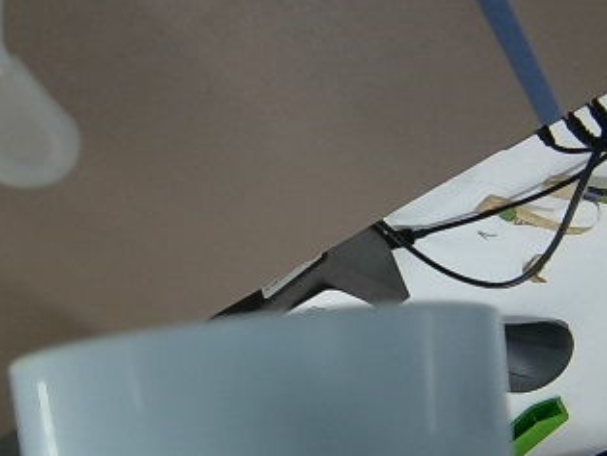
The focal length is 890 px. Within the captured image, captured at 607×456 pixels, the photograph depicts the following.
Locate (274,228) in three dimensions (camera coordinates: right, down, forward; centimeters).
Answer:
(-1.4, 0.0, 43.2)

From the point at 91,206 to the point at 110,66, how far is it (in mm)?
78

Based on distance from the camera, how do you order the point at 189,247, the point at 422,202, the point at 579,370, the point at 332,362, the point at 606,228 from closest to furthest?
1. the point at 332,362
2. the point at 189,247
3. the point at 422,202
4. the point at 606,228
5. the point at 579,370

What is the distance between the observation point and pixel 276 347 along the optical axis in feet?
0.32

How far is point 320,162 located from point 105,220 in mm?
101

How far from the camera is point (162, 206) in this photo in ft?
1.32

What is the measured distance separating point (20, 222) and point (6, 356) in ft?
0.35

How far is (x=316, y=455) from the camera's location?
0.318ft

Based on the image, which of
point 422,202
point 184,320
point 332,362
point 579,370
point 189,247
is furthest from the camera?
point 579,370

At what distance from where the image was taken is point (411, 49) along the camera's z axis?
0.37 m

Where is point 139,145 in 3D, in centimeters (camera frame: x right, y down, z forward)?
(-6.9, -3.5, 37.1)

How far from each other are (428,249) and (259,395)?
1.860 feet

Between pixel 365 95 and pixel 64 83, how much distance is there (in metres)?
0.13

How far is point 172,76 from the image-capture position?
0.35 meters

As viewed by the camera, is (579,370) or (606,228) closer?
(606,228)

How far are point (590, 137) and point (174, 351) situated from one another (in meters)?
0.45

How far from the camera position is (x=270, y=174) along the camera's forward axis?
0.40m

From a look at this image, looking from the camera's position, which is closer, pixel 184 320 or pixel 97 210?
pixel 97 210

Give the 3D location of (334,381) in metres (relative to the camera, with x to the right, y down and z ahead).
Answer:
(0.003, 0.017, 0.099)

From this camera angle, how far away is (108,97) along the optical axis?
1.139ft

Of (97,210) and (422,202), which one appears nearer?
(97,210)

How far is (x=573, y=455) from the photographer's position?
39.90 inches

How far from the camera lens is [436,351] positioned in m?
0.11
